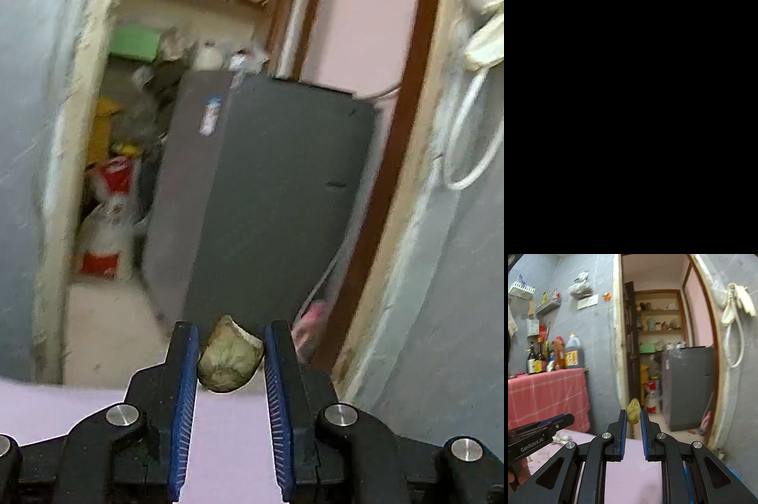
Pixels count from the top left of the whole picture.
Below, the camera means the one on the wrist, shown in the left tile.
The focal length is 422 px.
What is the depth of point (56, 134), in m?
0.614
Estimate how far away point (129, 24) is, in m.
1.734
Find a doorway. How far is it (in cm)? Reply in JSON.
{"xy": [246, 95], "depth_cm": 105.1}
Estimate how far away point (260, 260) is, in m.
1.238
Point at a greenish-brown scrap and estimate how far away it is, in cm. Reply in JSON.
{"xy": [229, 363], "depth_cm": 12.1}
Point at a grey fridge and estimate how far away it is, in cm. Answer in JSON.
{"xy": [266, 190], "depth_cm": 116.7}
